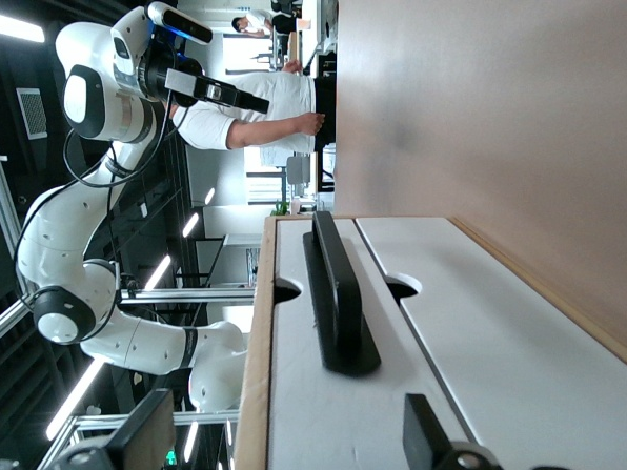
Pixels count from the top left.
### If I wanted my jaws lined up with the handle seen at 337,295, how far would I slide sideways?
Right by 2.1 centimetres

### Robot self-check: advance 2 centimetres in gripper direction; still short of the handle seen at 337,295? Reply YES or NO.
YES

### Using the camera on my hand, how far up or down is the handle seen at 337,295 from where I point?
Up by 3.3 centimetres

